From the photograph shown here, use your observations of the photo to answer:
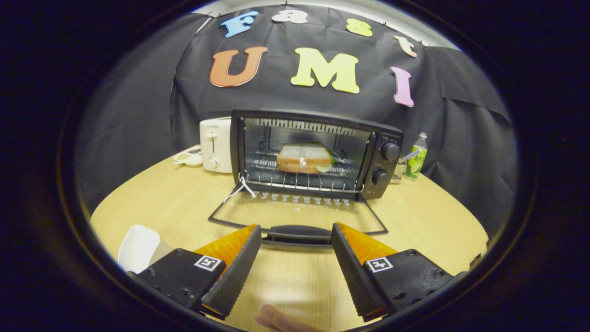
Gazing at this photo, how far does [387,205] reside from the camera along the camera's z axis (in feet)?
0.98

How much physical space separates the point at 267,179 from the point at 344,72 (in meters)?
0.74

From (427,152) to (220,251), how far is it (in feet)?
3.97

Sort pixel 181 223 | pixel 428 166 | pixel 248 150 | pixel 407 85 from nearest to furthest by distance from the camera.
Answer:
1. pixel 181 223
2. pixel 248 150
3. pixel 407 85
4. pixel 428 166

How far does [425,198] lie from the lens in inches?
12.97

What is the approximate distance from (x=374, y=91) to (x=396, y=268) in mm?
864

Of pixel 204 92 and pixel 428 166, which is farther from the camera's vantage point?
pixel 428 166

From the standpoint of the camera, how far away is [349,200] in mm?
316

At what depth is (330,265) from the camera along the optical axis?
0.16m

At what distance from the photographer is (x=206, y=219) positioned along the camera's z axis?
21.9 centimetres

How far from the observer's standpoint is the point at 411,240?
18.6cm

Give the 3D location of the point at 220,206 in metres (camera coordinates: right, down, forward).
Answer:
(-0.146, 0.073, 0.248)

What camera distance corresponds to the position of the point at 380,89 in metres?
0.61

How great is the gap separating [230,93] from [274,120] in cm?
61.8

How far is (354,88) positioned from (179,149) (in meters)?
1.09

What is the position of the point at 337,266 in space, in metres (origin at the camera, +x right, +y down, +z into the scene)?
(0.050, 0.141, 0.156)

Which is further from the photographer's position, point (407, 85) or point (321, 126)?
point (407, 85)

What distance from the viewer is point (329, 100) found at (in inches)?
25.58

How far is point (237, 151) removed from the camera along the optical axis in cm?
26.3

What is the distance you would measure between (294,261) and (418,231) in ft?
0.81

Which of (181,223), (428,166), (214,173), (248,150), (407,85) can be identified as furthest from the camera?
(428,166)

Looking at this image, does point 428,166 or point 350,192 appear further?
point 428,166

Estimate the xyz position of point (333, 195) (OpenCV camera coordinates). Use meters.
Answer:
(0.075, 0.058, 0.315)
